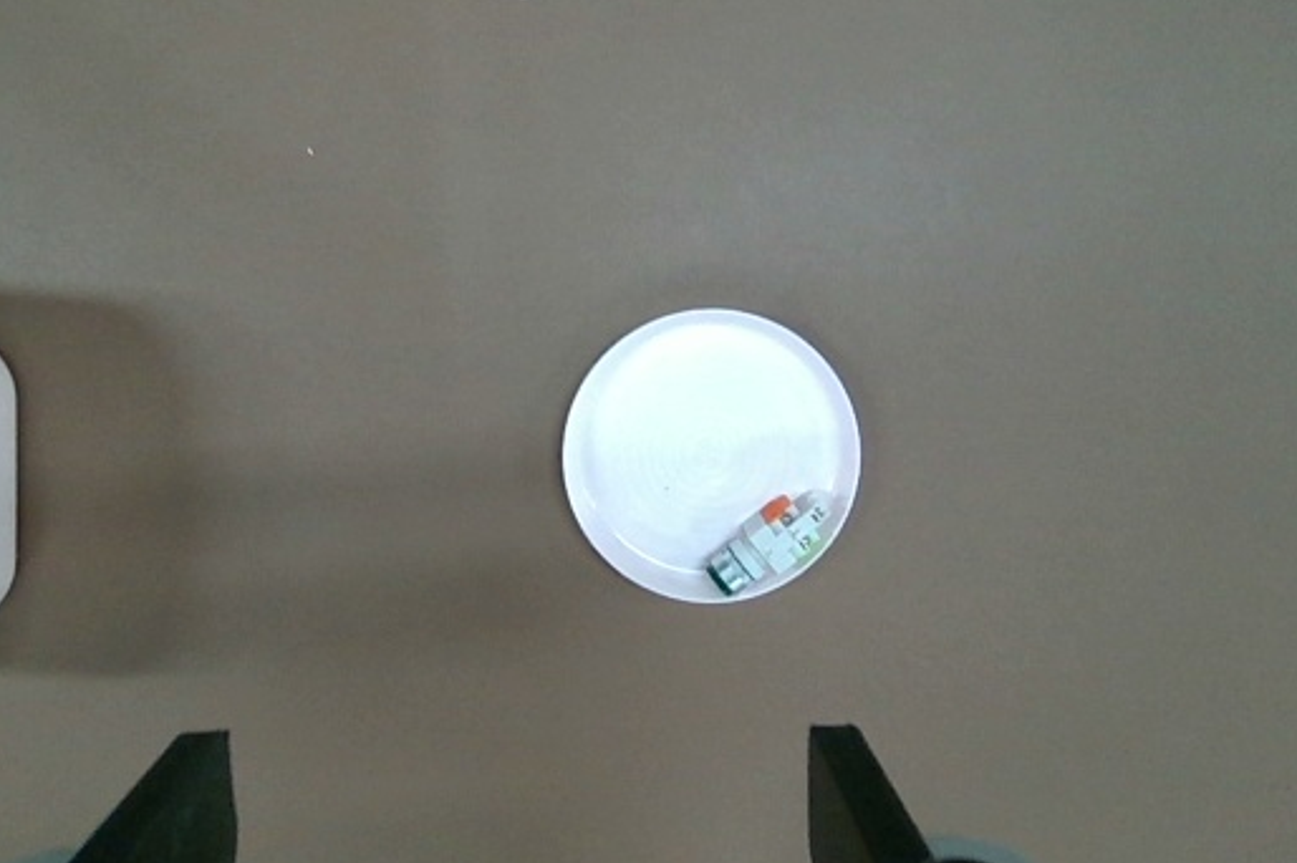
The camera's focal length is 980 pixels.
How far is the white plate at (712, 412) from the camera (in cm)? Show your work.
Actual span ≈ 18.5 cm
Opposite edges: (563, 456), (859, 456)
Span in pixels = 859 − 563 = 296 px
Depth = focal length × actual span ÷ span in pixels = 980 × 18.5 ÷ 296 = 61.2 cm
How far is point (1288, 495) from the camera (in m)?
0.609
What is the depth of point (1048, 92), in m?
0.597
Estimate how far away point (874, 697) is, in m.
0.633
